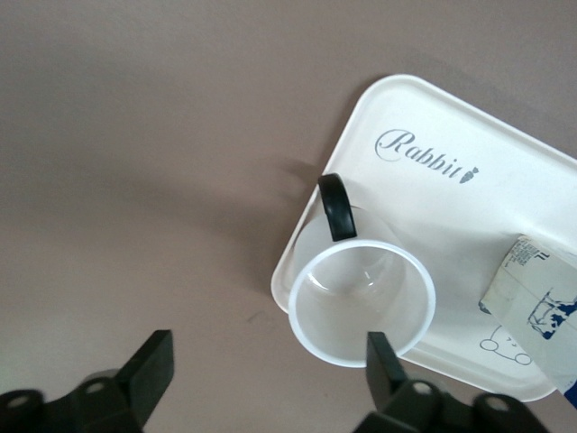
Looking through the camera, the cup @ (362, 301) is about 12.0 inches away.
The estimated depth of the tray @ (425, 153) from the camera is 10.9 inches.
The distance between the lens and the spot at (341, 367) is 13.8 inches.
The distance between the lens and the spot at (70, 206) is 11.6 inches.
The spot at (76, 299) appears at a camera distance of 12.8 inches.
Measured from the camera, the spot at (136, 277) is 12.5 inches away.
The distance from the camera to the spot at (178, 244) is 12.1 inches.
